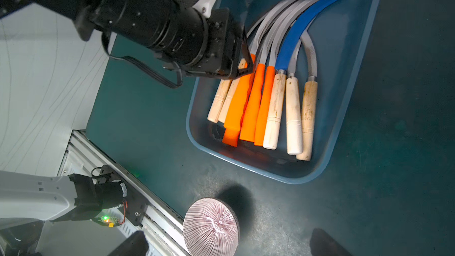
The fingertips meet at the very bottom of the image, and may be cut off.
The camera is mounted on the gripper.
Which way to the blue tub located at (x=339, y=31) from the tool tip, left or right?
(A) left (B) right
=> (B) right
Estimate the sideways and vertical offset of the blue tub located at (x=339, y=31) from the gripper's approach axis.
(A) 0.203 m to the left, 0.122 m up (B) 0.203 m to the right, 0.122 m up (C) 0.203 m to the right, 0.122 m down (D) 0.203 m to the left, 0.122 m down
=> (B) 0.203 m to the right, 0.122 m up
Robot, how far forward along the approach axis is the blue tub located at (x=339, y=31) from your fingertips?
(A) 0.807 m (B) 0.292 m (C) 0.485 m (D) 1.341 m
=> (B) 0.292 m
